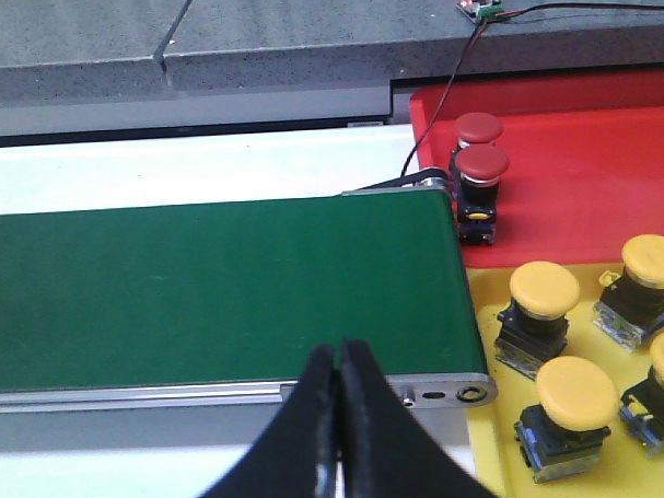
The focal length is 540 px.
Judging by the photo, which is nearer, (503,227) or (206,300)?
(206,300)

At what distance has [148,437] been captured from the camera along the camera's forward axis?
0.351m

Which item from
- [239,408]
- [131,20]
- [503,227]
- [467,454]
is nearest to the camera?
[467,454]

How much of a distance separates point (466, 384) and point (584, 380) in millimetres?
56

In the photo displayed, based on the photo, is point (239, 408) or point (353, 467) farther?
point (239, 408)

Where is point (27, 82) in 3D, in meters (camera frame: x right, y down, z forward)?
(-0.301, -0.165, 0.538)

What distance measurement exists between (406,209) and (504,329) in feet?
0.335

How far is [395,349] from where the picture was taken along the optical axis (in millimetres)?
297

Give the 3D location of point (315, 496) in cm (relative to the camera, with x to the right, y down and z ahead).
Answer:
(-0.2, 2.9, 6.3)

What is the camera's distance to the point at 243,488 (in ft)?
0.214

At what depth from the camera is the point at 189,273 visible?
0.350 m

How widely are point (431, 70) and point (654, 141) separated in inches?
8.64

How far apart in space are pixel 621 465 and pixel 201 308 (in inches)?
10.19

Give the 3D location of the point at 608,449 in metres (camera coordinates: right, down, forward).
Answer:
(0.160, 0.116, 0.316)

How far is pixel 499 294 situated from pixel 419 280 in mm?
91

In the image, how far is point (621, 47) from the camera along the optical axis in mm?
494

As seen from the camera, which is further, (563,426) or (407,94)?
(407,94)

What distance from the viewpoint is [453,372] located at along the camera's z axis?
28.3 cm

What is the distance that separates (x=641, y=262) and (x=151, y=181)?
43.3cm

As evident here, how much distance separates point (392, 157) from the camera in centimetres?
53.4

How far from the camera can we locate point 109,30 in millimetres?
566

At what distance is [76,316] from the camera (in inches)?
13.12

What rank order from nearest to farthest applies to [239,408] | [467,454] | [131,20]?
[467,454] < [239,408] < [131,20]
